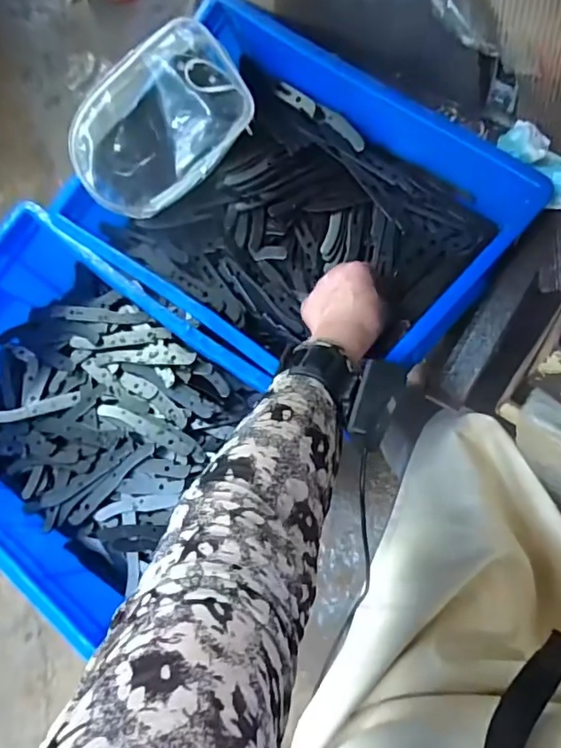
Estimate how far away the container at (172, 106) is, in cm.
55.8
